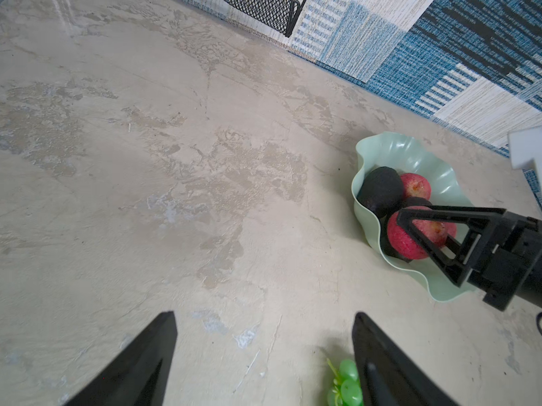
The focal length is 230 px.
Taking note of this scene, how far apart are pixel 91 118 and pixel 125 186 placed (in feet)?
0.30

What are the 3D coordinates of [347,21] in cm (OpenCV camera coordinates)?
(14.7, -32.7, 43.5)

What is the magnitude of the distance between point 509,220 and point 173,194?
0.32 meters

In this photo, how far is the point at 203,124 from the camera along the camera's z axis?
31.0 cm

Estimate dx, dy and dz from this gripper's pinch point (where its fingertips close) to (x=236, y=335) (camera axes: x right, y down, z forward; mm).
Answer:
(-31, 76, 136)

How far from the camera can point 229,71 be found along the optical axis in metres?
0.37

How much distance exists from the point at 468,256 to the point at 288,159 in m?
0.23

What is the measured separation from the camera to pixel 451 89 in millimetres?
537

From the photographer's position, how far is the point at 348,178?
380 millimetres

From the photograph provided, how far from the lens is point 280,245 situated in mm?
287

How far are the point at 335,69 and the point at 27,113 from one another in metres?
0.53

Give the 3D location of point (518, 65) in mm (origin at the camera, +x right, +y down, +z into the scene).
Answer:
(512, -267, 482)

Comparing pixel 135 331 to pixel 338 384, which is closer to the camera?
pixel 135 331

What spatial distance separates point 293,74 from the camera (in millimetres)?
430

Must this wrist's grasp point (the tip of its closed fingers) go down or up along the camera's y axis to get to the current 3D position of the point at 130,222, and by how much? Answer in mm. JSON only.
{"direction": "up", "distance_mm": 30}

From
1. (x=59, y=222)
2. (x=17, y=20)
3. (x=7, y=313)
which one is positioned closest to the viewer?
(x=7, y=313)

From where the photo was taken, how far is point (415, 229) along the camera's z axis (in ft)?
0.83

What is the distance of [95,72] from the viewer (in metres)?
0.28

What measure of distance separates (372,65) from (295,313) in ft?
1.66

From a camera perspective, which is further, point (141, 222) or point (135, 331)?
point (141, 222)

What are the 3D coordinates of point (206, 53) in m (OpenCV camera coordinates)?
(-0.107, -0.229, 0.363)

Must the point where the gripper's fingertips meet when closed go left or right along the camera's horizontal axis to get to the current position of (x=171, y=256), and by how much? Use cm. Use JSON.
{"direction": "left", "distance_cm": 10.0}

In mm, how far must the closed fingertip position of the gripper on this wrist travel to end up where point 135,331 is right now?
168

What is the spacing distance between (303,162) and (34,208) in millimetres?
314

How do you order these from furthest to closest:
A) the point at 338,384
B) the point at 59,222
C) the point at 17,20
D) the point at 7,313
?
the point at 17,20
the point at 338,384
the point at 59,222
the point at 7,313

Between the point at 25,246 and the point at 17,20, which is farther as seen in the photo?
the point at 17,20

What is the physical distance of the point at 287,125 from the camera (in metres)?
0.37
